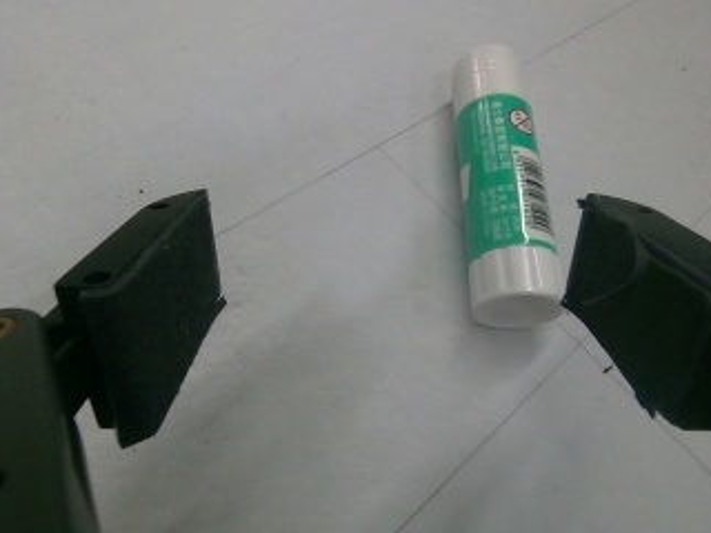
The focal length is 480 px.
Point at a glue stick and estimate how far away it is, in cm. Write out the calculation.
Pixel: (514, 272)
Edge pixels: (462, 191), (542, 182)
Span in the image = √((542 - 462)² + (191 - 182)²) = 81 px
Physical span ≈ 2.3 cm
Distance = focal length × physical span / span in the image = 480 × 2.3 / 81 = 13.6 cm
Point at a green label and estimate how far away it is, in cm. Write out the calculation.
Pixel: (507, 218)
Edge pixels: (464, 180), (541, 170)
Span in the image = √((541 - 464)² + (180 - 170)²) = 78 px
Physical span ≈ 2.2 cm
Distance = focal length × physical span / span in the image = 480 × 2.2 / 78 = 13.5 cm
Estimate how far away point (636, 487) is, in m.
0.126
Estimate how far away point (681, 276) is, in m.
0.074
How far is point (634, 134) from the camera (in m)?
0.191
